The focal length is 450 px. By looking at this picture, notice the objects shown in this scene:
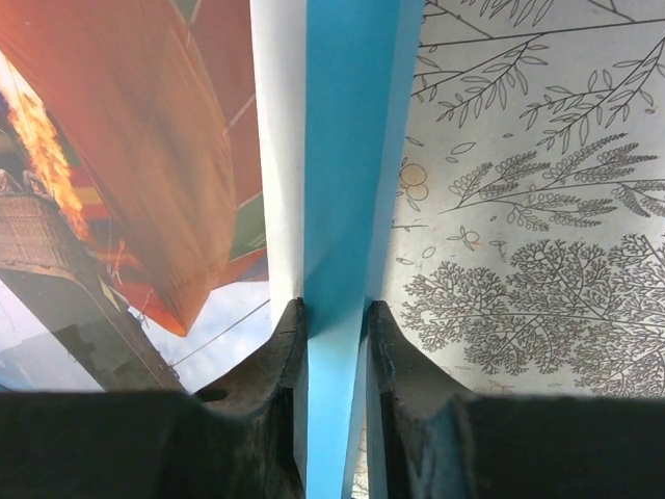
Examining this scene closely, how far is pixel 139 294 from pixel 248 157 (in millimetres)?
124

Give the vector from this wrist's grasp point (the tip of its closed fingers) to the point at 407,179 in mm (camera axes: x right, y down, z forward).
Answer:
(28, -48, 32)

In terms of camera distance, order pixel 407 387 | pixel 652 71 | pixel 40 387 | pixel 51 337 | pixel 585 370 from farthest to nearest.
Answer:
pixel 40 387
pixel 51 337
pixel 585 370
pixel 652 71
pixel 407 387

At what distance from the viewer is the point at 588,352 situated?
205mm

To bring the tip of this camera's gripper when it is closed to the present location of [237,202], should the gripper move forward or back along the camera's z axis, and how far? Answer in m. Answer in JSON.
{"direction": "forward", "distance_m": 0.045}

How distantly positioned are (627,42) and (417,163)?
0.250 ft

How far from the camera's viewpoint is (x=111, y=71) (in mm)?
172

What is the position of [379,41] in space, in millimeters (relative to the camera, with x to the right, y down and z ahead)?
(10, -42, 91)

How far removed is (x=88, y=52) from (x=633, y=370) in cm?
26.8

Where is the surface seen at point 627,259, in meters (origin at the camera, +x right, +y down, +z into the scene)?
(0.116, 0.004, 0.174)

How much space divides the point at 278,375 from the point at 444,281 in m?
0.135

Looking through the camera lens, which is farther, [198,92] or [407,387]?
[198,92]

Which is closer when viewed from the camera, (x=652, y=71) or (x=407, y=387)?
(x=407, y=387)

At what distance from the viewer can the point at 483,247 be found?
0.189 metres

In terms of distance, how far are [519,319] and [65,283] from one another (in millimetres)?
255

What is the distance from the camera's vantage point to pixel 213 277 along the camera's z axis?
22.9 centimetres

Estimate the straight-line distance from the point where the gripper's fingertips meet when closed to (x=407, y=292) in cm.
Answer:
7.3

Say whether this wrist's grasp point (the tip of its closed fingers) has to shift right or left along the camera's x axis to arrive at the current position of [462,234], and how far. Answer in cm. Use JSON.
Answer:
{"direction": "right", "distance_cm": 5.2}

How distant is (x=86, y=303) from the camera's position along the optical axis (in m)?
0.276

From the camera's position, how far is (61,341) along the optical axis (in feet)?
1.015

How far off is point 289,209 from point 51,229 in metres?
0.166

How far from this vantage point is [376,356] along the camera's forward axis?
0.102 meters

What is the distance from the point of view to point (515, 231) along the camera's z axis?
0.592 feet

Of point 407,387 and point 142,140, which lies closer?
point 407,387

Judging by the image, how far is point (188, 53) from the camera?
0.525 ft

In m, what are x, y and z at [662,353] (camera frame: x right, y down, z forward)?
(0.147, 0.046, 0.194)

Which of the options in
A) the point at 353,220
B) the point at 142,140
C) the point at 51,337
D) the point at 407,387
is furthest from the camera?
the point at 51,337
